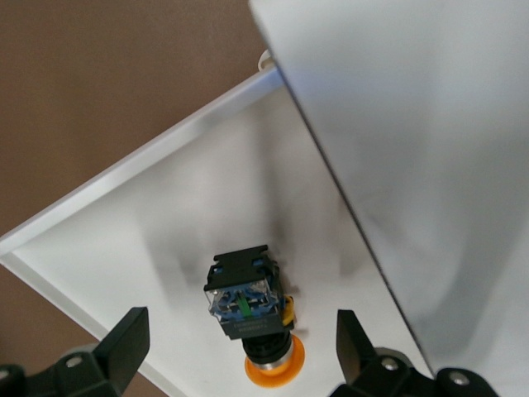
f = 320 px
Input: Across and up/down, how far is the button at (248,301) from where the TCP is pointing? (in centimetres) Positive means right and up.
Output: [+0.2, +0.8]
Input: For this image, determine the depth of the button at (248,301). (in centimetres)
Output: 16.3
